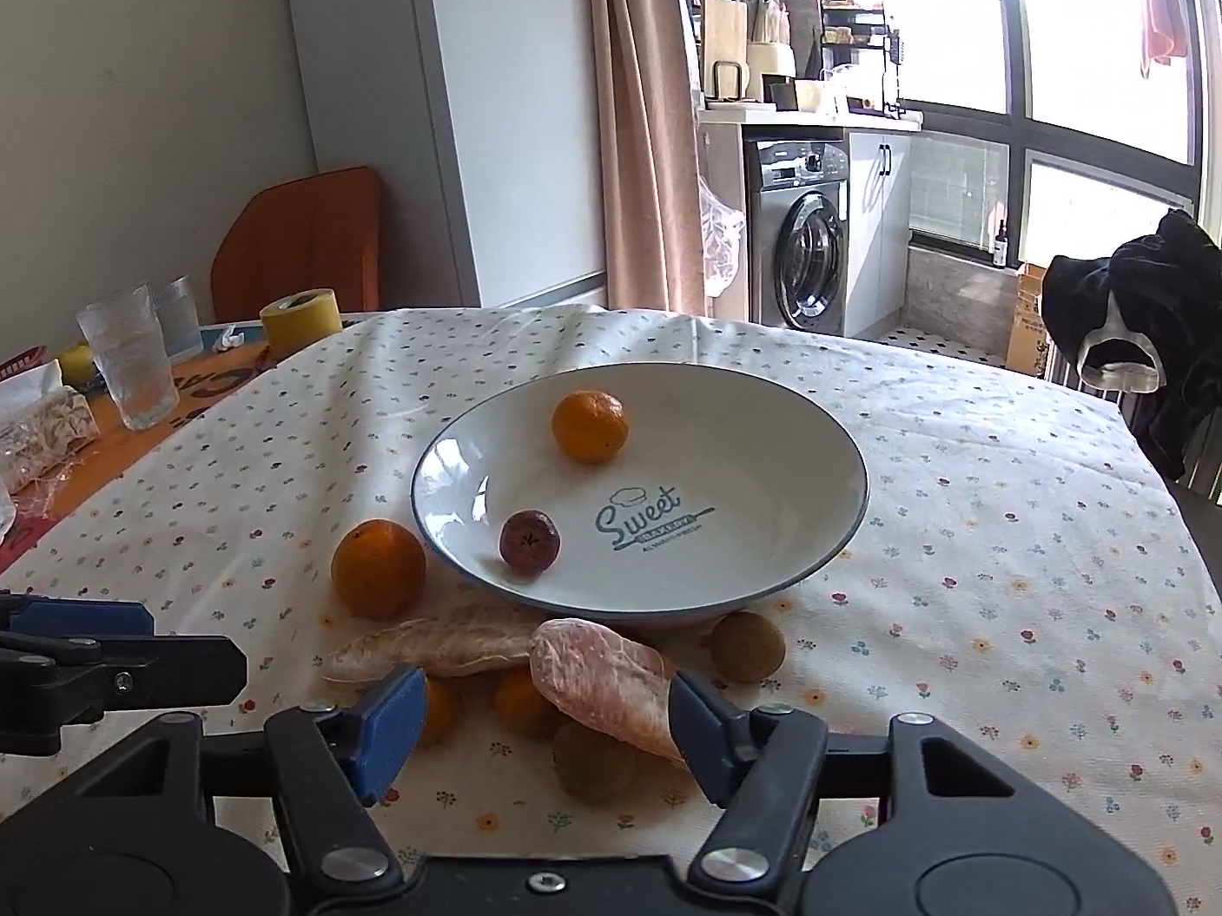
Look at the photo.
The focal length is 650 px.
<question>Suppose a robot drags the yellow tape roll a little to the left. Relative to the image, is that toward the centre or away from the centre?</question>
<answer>away from the centre</answer>
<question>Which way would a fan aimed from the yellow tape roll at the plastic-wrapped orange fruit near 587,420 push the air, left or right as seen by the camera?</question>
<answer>right</answer>
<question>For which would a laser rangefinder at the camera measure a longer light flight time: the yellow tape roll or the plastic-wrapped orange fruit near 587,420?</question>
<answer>the yellow tape roll</answer>
